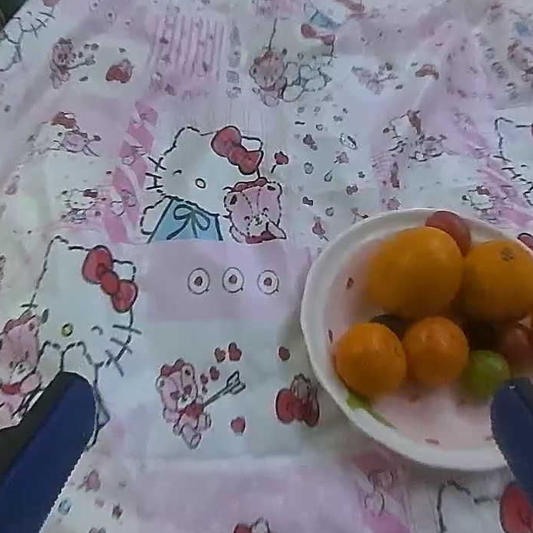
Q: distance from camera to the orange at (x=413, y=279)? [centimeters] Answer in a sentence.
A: Measured from the camera, the orange at (x=413, y=279) is 28.1cm away.
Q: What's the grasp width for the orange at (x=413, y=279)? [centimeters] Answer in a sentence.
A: The width of the orange at (x=413, y=279) is 5.8cm.
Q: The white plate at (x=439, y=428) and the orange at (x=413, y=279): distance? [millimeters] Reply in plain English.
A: Straight-line distance, the white plate at (x=439, y=428) to the orange at (x=413, y=279): 92mm.
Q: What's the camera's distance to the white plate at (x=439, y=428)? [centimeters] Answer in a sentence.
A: Relative to the camera, the white plate at (x=439, y=428) sits at a depth of 25.7cm.
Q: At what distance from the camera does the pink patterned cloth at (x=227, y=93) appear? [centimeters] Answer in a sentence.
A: The range from the camera to the pink patterned cloth at (x=227, y=93) is 44.3cm.
